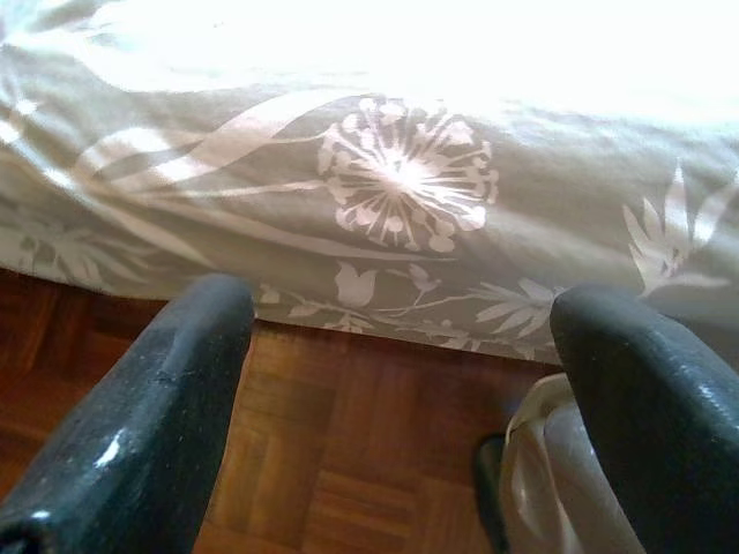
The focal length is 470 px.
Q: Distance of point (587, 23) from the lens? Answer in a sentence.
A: The camera is 20.4 centimetres from point (587, 23).
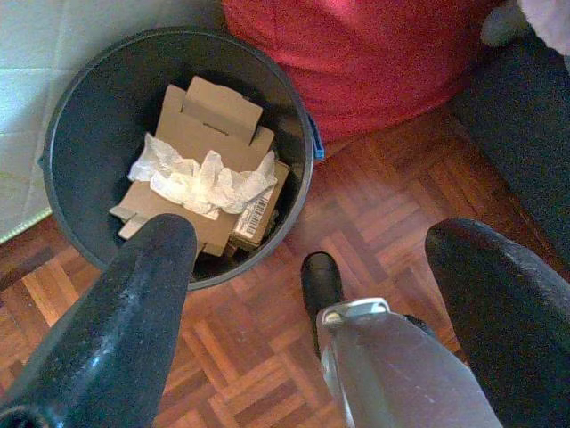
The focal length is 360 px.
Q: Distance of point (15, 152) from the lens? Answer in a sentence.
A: The camera is 46.0 centimetres from point (15, 152).
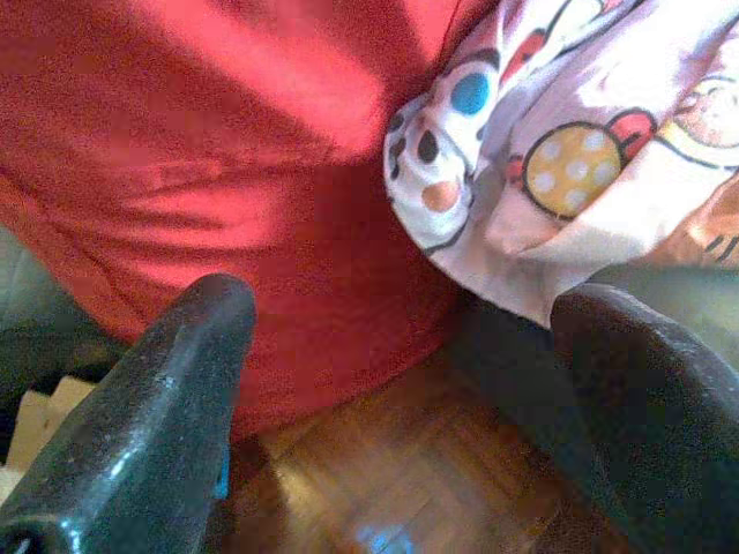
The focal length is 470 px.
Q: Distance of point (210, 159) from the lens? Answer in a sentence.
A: The camera is 25.0 centimetres from point (210, 159).
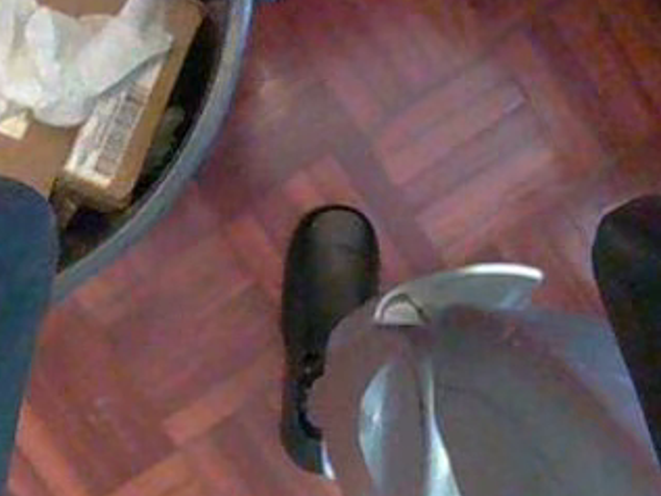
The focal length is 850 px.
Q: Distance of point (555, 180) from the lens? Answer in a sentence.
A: The camera is 65.3 centimetres from point (555, 180).
